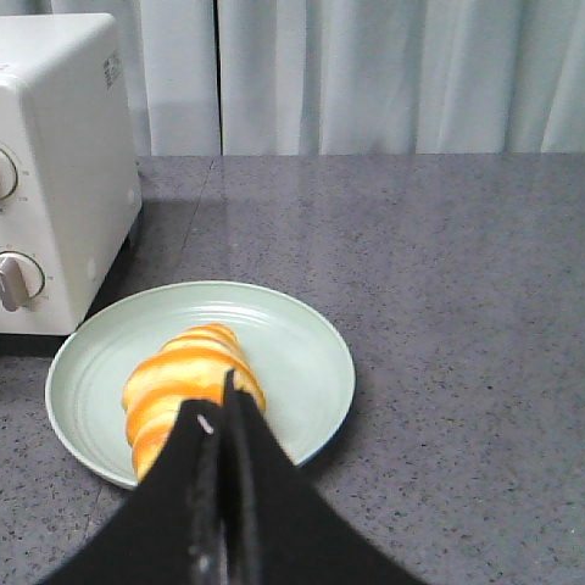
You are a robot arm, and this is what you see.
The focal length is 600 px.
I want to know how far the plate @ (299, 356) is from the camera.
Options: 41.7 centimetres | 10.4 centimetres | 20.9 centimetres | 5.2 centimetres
41.7 centimetres
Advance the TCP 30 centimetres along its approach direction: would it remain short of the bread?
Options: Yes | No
No
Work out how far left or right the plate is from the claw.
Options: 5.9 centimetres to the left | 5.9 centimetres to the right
5.9 centimetres to the right
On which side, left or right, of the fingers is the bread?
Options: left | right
left
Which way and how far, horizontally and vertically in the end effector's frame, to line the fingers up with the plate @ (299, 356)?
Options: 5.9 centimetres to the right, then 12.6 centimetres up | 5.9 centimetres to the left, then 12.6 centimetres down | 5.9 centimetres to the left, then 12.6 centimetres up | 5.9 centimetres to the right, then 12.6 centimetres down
5.9 centimetres to the right, then 12.6 centimetres down
